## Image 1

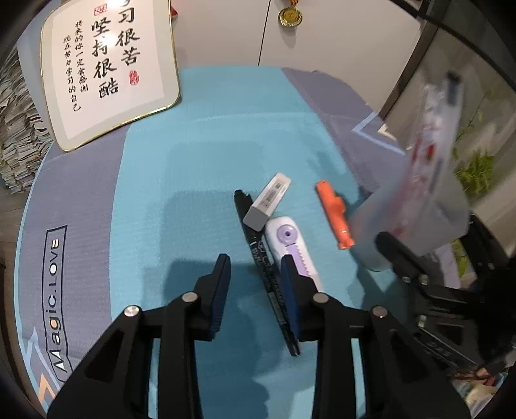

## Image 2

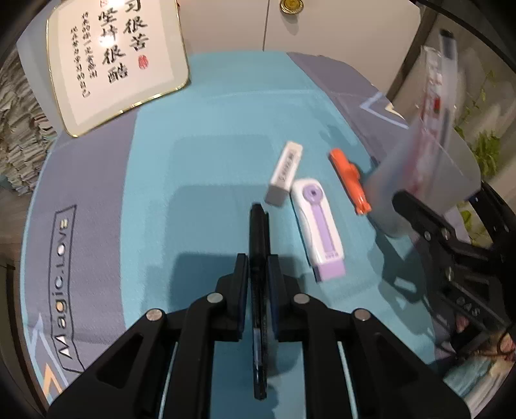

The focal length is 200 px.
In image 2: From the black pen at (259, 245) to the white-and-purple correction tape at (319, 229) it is 43 mm.
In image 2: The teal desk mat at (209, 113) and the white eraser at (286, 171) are 114 mm apart.
